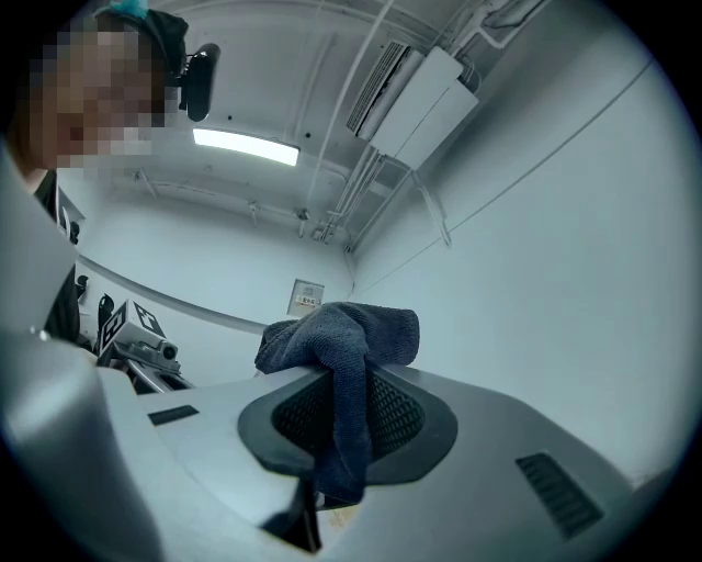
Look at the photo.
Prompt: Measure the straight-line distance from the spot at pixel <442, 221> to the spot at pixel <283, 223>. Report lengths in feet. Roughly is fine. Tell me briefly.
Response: From the spot at pixel <442, 221> to the spot at pixel <283, 223> it is 8 feet.

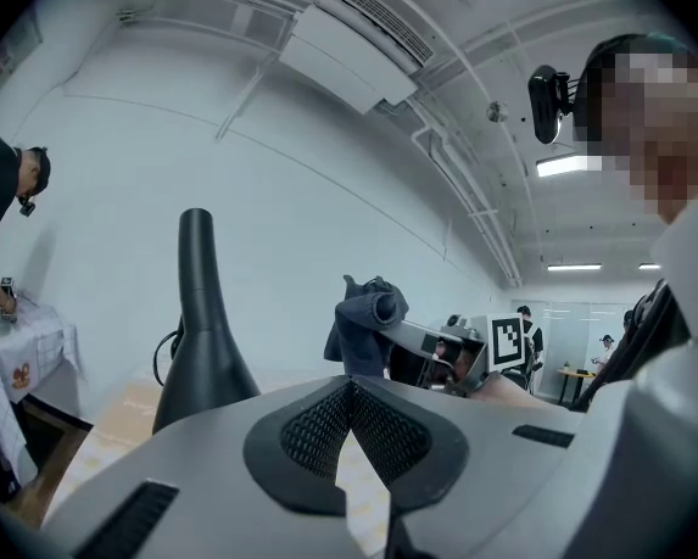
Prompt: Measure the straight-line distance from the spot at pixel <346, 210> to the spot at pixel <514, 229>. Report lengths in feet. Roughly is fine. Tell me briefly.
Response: From the spot at pixel <346, 210> to the spot at pixel <514, 229> it is 13 feet.

